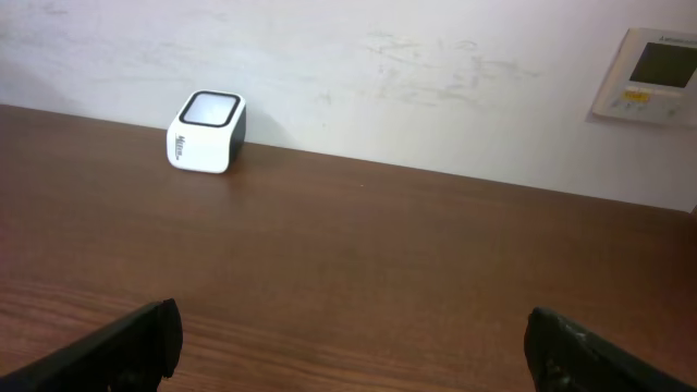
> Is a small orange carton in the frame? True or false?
false
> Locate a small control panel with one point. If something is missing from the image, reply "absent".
(x=653, y=70)
